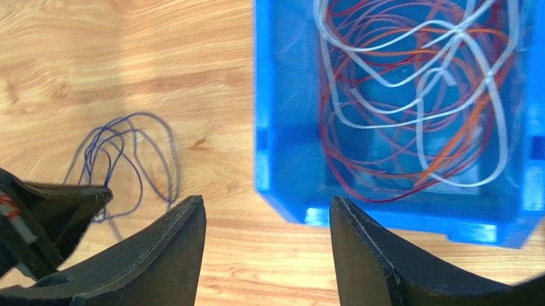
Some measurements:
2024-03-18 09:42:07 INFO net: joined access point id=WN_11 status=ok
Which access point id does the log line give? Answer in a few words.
WN_11

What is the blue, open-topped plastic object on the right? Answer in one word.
Bin

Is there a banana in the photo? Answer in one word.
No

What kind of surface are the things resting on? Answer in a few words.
A light wooden surface

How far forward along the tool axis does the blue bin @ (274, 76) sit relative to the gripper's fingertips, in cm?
Around 10.6 cm.

